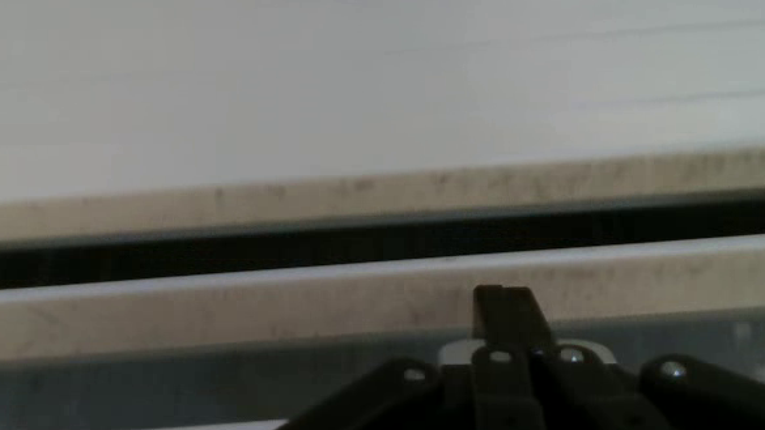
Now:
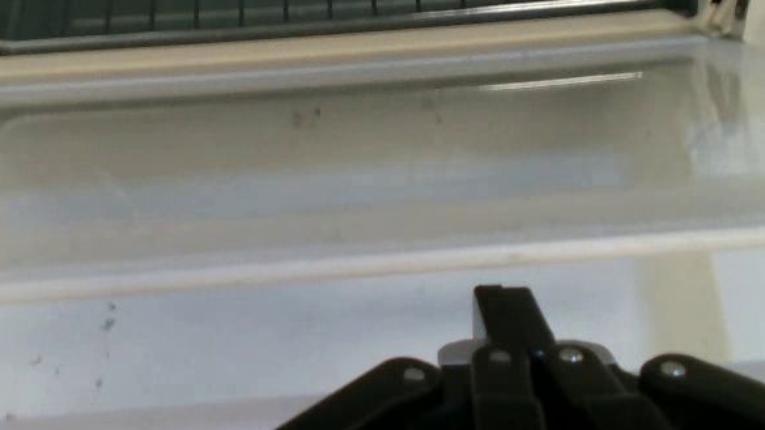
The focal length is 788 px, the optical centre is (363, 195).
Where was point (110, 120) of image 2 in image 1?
out of view
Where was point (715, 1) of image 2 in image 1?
out of view
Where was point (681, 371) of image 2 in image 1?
on the gripper
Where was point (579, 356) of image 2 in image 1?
on the gripper
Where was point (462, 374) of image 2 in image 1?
on the gripper
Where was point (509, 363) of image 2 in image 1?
on the gripper
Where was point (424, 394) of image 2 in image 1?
on the gripper
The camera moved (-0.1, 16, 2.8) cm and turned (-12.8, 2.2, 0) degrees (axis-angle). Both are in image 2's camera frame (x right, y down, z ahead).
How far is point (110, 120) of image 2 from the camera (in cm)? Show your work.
Match in image 1: out of view, so can't triangulate
Depth ≈ 44.5 cm
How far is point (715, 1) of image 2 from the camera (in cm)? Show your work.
Match in image 1: out of view, so can't triangulate
Depth ≈ 39.2 cm
